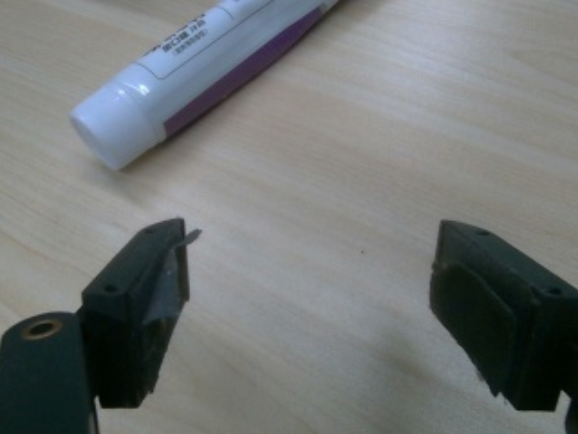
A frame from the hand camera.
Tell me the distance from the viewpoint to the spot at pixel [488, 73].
7.3 in

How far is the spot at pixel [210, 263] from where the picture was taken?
5.6 in

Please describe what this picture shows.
A white and purple capped tube lies on a light wood-grain surface, beyond the two dark fingers of an open gripper.

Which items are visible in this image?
A capped tube, a tabletop, and two gripper fingers.

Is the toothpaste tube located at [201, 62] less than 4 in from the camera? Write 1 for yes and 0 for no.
0

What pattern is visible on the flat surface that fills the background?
A pale wood grain.

